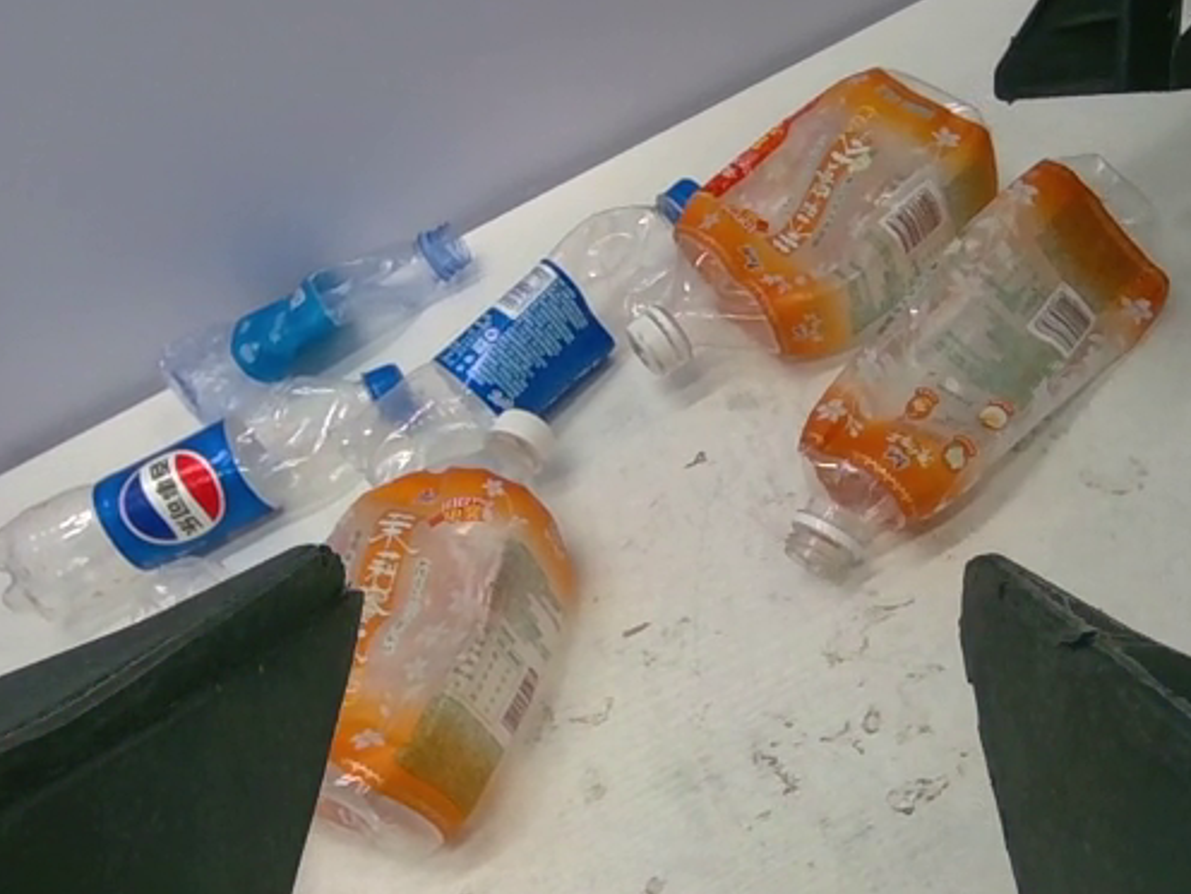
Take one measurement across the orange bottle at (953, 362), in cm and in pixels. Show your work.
Real size ≈ 7.1 cm
Opposite edges: (906, 311), (1022, 436)
Size in pixels = sqrt((1022 - 906)^2 + (436 - 311)^2) = 171 px
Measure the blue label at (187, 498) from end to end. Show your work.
Real size ≈ 7.4 cm
Opposite edges: (110, 537), (239, 473)
Size in pixels = sqrt((239 - 110)^2 + (537 - 473)^2) = 144 px
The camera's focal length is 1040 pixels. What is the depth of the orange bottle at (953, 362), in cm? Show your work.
Distance from the camera = focal length * real size / size in pixels = 1040 * 7.1 / 171 = 43.2 cm
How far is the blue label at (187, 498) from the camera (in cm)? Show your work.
Distance from the camera = focal length * real size / size in pixels = 1040 * 7.4 / 144 = 53.4 cm
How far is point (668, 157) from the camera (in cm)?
66.3
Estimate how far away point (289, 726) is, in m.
0.125
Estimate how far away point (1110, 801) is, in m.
0.096
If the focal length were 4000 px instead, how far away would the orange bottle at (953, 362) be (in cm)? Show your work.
Distance from the camera = focal length * real size / size in pixels = 4000 * 7.1 / 171 = 166.1 cm
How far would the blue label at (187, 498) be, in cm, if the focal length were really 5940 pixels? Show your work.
Distance from the camera = focal length * real size / size in pixels = 5940 * 7.4 / 144 = 305.2 cm
